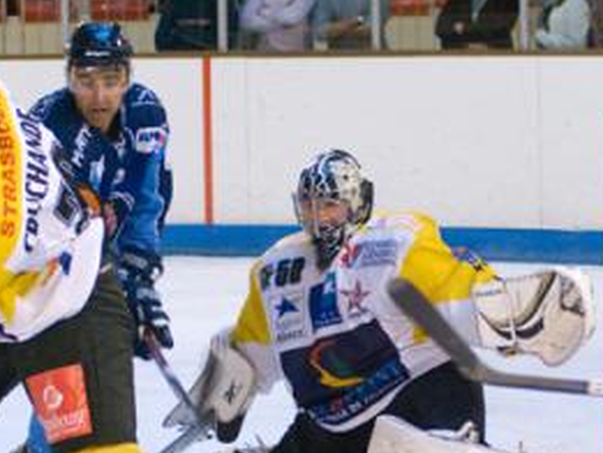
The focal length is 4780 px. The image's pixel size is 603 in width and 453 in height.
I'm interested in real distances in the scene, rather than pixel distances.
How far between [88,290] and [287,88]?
9424 mm

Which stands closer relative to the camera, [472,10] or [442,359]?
[442,359]

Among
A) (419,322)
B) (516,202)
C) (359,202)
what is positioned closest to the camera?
(419,322)

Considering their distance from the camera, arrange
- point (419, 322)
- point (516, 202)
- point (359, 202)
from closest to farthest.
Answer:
point (419, 322) → point (359, 202) → point (516, 202)

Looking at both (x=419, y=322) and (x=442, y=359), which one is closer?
(x=419, y=322)

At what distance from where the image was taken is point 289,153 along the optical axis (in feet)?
57.8

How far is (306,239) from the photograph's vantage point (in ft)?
31.3

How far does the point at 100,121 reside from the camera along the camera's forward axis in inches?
387

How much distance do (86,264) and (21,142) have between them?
278 mm

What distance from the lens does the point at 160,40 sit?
1813 centimetres

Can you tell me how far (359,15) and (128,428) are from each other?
9783mm

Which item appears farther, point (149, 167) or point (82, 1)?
point (82, 1)

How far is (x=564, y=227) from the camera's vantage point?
17.1 meters

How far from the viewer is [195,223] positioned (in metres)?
17.9

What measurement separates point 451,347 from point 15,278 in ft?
2.90

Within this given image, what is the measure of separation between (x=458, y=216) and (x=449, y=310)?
8.46m

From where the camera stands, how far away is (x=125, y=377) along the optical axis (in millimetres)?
8247

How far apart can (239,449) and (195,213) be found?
7934 millimetres

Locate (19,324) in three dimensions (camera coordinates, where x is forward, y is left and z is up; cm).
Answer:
(817, 48, -17)

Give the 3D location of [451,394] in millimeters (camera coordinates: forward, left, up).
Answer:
(9516, -299, -334)

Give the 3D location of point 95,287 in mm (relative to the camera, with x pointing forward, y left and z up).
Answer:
(8403, 362, -108)

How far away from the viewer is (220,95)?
1775cm

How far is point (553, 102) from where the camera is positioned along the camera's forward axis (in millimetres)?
17157
